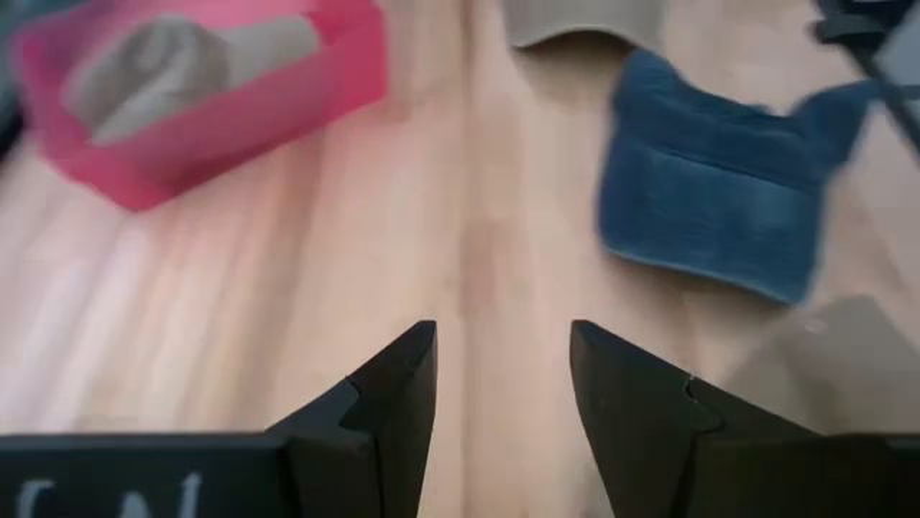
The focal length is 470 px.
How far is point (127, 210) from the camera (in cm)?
35.2
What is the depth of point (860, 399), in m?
0.256
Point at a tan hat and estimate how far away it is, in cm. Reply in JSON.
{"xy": [541, 20], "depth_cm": 40.0}
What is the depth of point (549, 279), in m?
0.305
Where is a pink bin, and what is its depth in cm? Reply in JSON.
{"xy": [141, 170], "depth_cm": 32.7}
